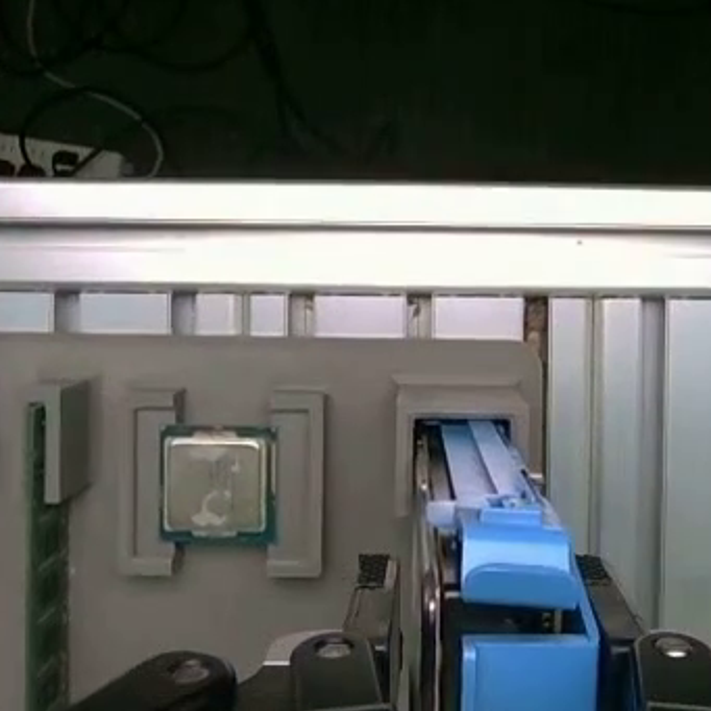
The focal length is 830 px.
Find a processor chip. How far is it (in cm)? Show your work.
Pixel: (217, 468)
Opposite edges: (217, 428), (217, 541)
Size in the image = 541 - 428 = 113 px
Physical size ~ 3.6 cm
Depth = focal length * physical size / size in the image = 830 * 3.6 / 113 = 26.4 cm
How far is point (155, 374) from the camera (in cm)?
27.0
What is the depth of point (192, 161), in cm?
111.4
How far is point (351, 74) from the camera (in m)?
1.116
